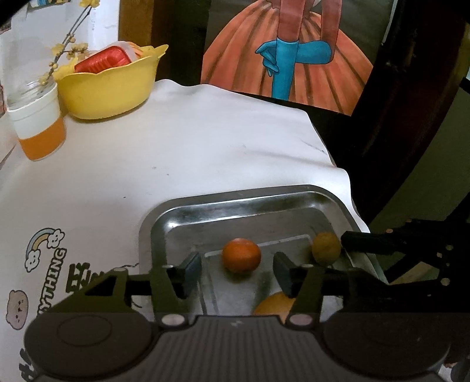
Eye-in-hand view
(1) Let's figure out how wide the small round orange fruit at column 240, row 254 is. Use mm. Number only.
Solution: 29
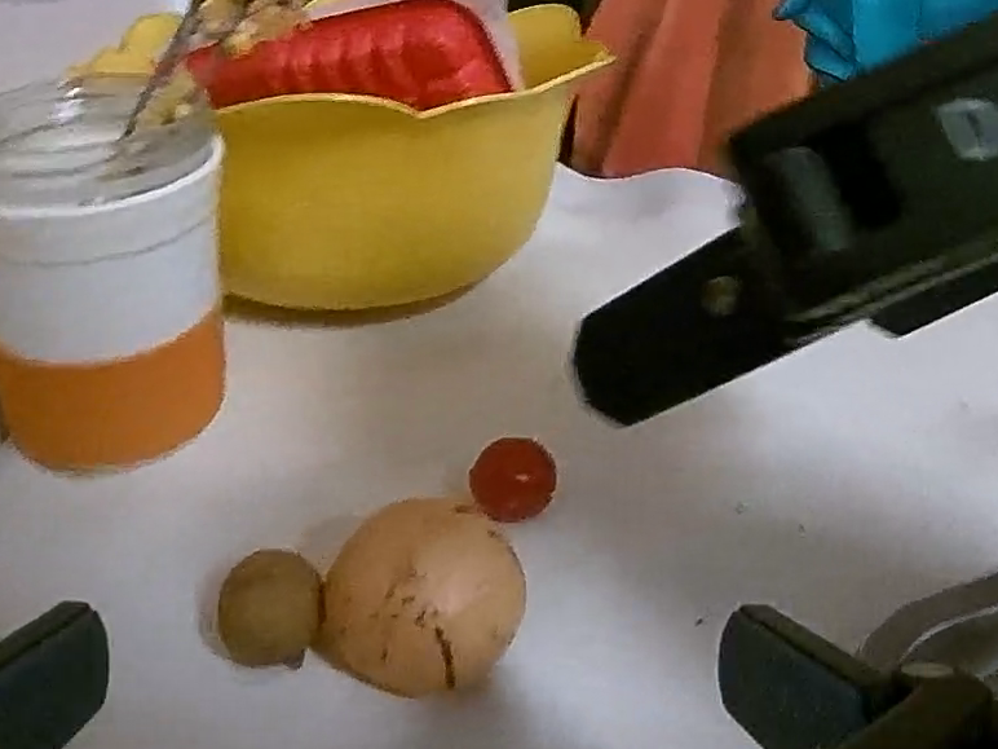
(2) Let's figure out how wide the tan round fruit at column 422, row 589 is. Use mm. Number only.
Solution: 43
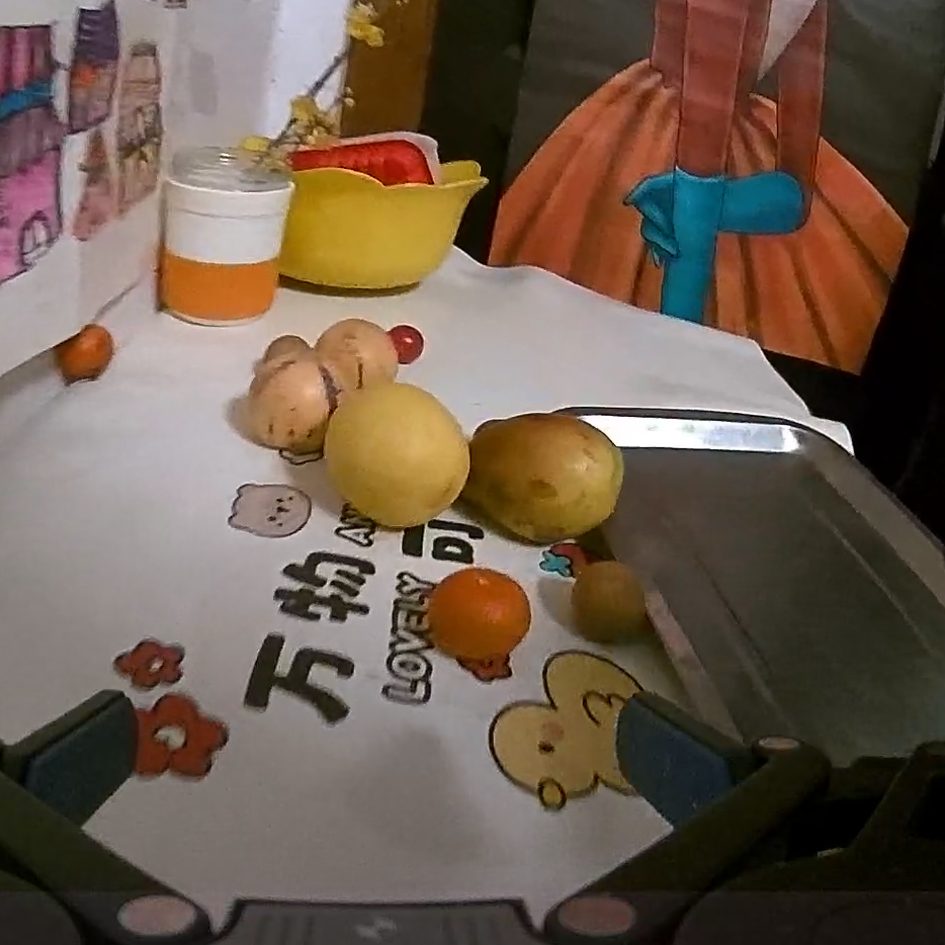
(3) Let's figure out how wide the small orange at column 480, row 611 is. Use mm. Number only.
Solution: 33
